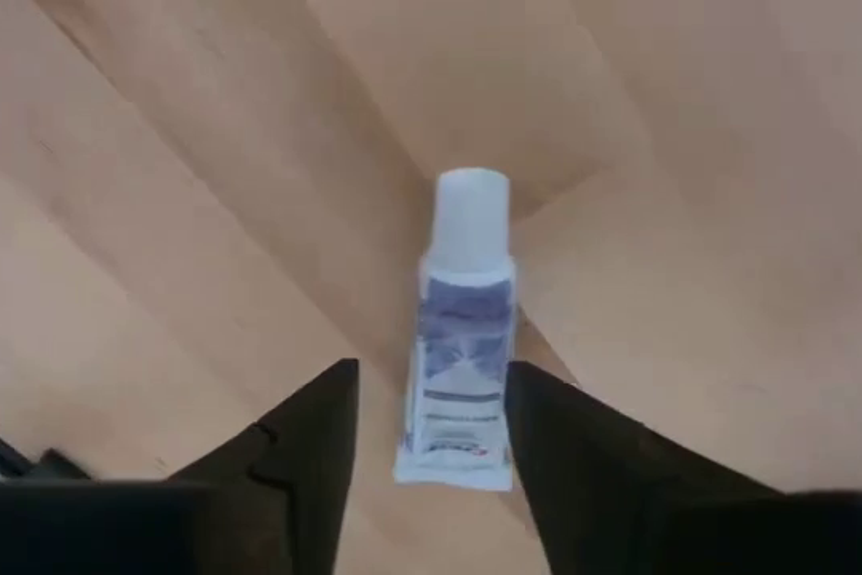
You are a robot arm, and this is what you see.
From where the picture was taken, the blue-marked label at (460,364) is about 134 millimetres away.
The off-center distance of the blue-marked label at (460,364) from the gripper centerline is 7 millimetres to the right.
